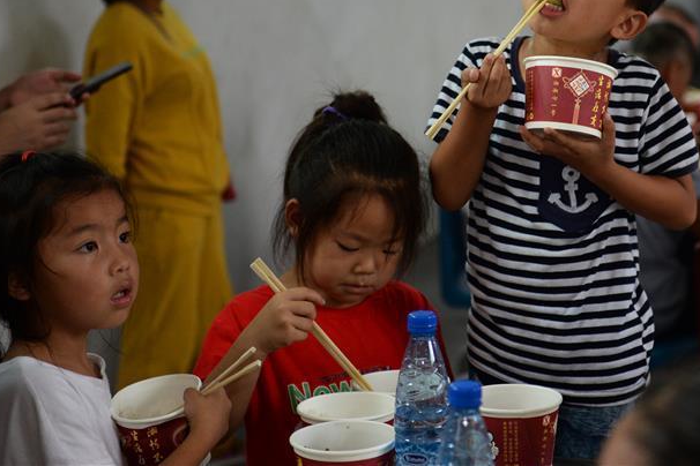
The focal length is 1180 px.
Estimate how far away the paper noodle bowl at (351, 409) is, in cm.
158.5
